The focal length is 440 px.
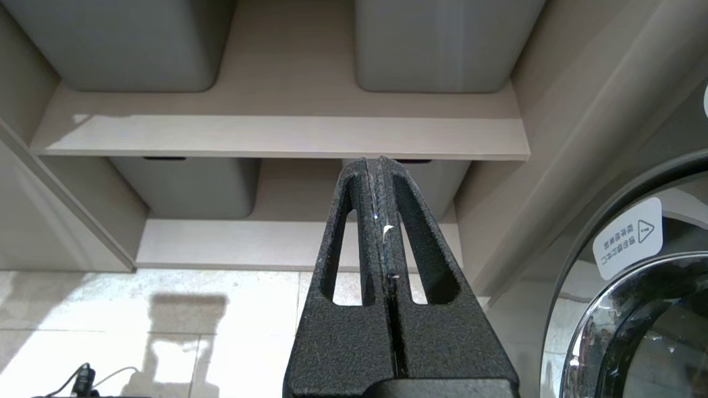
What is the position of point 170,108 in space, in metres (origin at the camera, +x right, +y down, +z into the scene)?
(-0.263, -0.130, 0.606)

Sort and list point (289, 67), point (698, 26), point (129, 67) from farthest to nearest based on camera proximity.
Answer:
point (289, 67), point (129, 67), point (698, 26)

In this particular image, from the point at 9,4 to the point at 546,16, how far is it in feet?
2.085

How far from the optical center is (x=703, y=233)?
311 millimetres

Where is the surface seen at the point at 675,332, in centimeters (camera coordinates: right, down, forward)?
(28.0, 11.6, 38.6)

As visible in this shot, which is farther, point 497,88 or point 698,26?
point 497,88

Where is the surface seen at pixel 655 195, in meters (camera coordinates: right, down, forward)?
(0.239, -0.003, 0.349)

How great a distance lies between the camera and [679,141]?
1.055 feet

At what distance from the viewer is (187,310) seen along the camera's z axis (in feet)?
2.867

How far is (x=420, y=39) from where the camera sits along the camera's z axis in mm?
535

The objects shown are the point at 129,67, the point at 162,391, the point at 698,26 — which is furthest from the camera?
the point at 162,391

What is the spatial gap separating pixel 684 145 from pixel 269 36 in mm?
580

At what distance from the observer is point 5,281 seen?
878 millimetres

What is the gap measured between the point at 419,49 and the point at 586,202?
26.8 cm

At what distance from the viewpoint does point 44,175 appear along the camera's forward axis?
1.981 ft

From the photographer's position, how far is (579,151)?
1.571 feet

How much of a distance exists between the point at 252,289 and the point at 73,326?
35.9 cm

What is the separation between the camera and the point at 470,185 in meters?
0.840

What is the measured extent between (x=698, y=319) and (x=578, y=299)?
3.99 inches

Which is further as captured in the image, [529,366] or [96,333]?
[96,333]

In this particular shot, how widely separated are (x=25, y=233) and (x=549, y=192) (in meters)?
0.849

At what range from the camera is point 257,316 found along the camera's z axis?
876mm

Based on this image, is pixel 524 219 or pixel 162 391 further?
pixel 162 391
